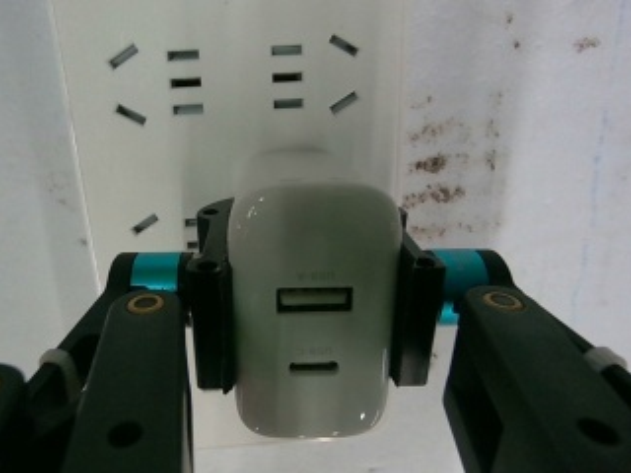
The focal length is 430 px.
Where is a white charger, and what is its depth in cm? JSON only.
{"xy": [316, 223], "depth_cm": 8.1}
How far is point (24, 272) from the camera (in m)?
0.146
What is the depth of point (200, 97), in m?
0.106
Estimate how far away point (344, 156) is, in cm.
11.3
